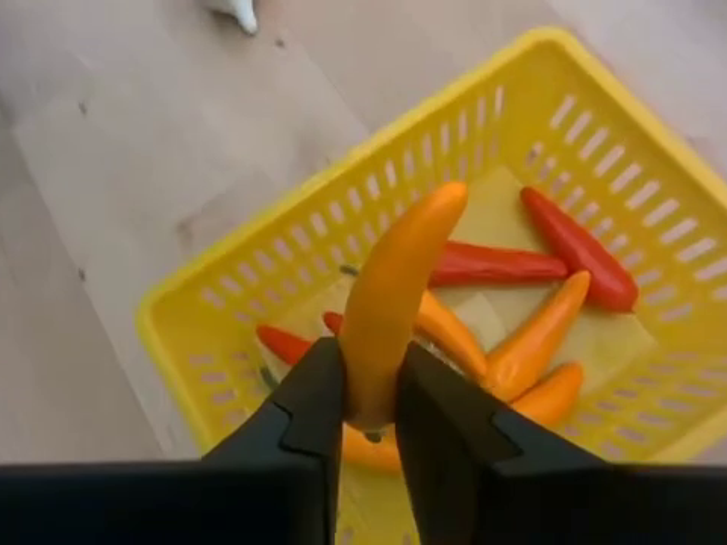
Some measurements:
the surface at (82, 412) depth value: 190 millimeters
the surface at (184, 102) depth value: 221 millimeters
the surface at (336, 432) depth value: 70 millimeters
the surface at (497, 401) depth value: 77 millimeters
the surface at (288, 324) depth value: 187 millimeters
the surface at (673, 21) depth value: 207 millimeters
